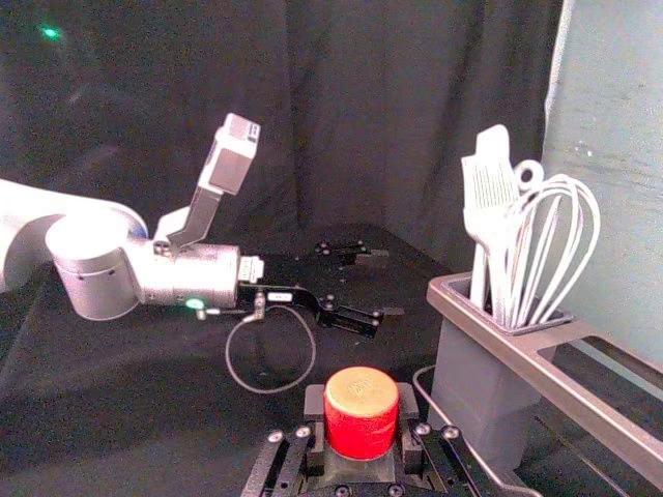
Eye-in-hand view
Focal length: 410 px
Question: In this picture, how far from the camera is the red cap? Tell me briefly.
Answer: From where the picture was taken, the red cap is about 13.0 cm away.

Question: How wide should I open the fingers to get around the red cap? Tell me briefly.
Answer: The red cap measures 2.5 cm across.

